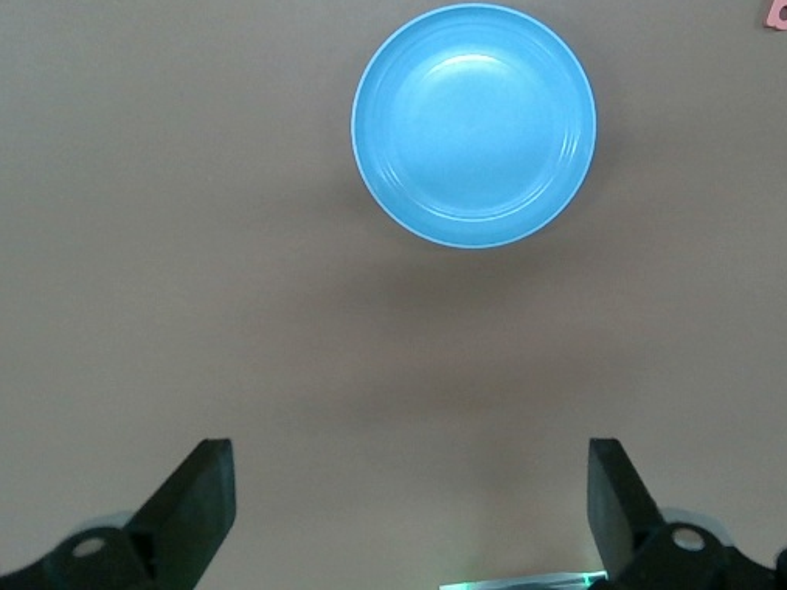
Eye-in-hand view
<question>how wide would u say the blue plate is
No need to be exact.</question>
<answer>20 centimeters</answer>
<question>what depth is the blue plate at
No need to be exact.</question>
<answer>50 centimeters</answer>
